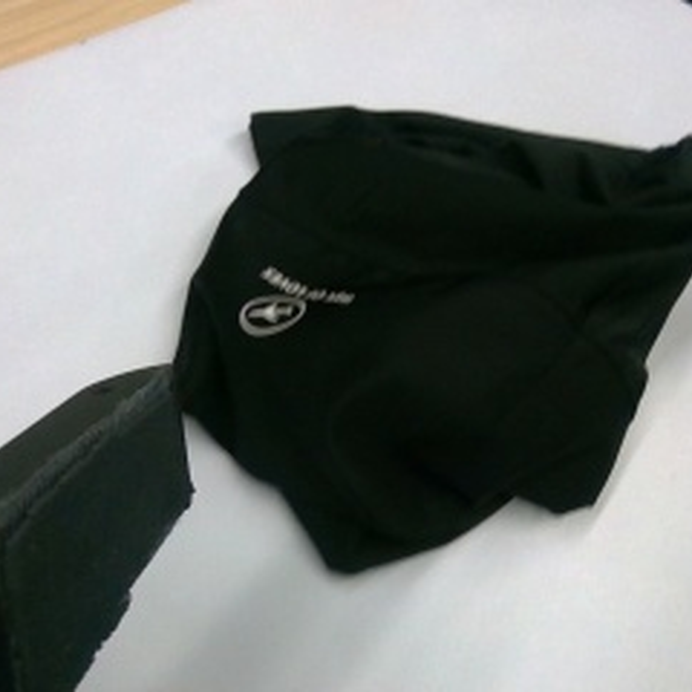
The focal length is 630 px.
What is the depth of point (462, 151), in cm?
31.7
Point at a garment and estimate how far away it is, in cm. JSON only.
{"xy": [451, 263], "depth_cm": 24.2}
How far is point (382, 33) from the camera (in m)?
0.401
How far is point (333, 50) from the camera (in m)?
0.381
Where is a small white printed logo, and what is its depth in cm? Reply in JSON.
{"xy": [272, 312], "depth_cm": 23.0}
